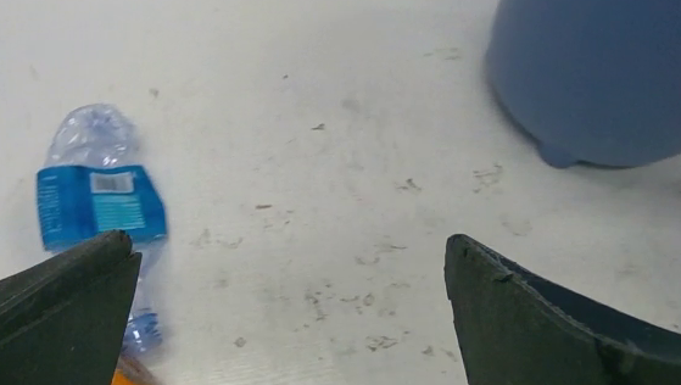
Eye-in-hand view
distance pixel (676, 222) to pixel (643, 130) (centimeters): 10.9
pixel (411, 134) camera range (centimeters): 47.5
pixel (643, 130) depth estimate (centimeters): 39.9
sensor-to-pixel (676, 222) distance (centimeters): 45.8
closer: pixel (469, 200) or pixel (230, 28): pixel (469, 200)
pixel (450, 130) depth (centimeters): 48.1
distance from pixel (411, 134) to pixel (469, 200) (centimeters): 7.8
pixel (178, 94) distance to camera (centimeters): 47.3
